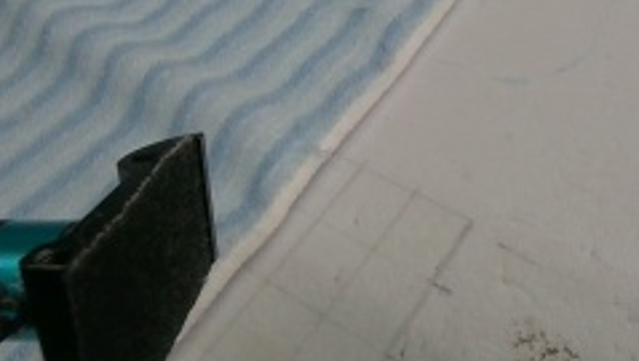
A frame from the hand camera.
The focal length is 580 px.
I'm wondering how far the spot at (266, 274) is from the spot at (156, 92). Give it in cm. Tell me briefly.
Answer:
roughly 8.8 centimeters
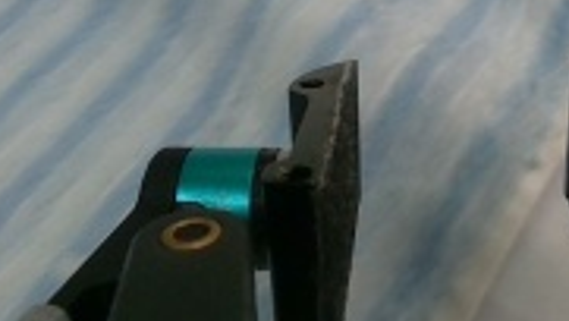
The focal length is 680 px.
I'm wondering how far the spot at (281, 272) is from the spot at (369, 146). Give it in cm. Tell me briefly.
Answer:
roughly 6.0 centimeters
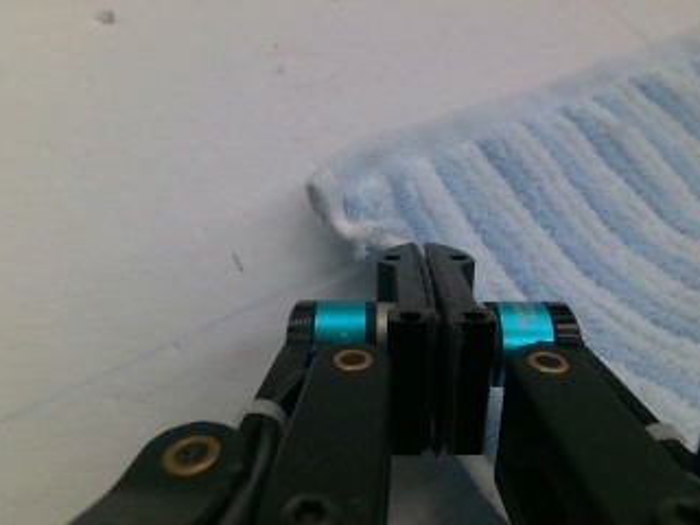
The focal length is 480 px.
I'm wondering how far the spot at (165, 353) is from the spot at (342, 294). Give it in cm. Tell me briefly.
Answer:
roughly 4.0 centimeters
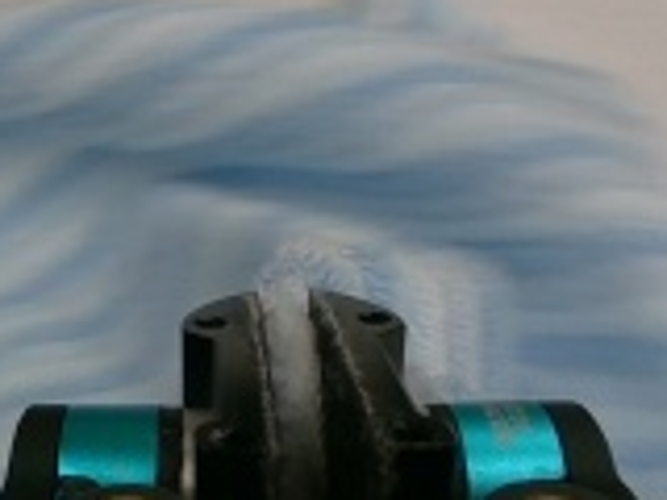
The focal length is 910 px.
I'm wondering how far the spot at (43, 277) is from the spot at (581, 364). Give it in cm. Tell me briefly.
Answer:
roughly 10.4 centimeters
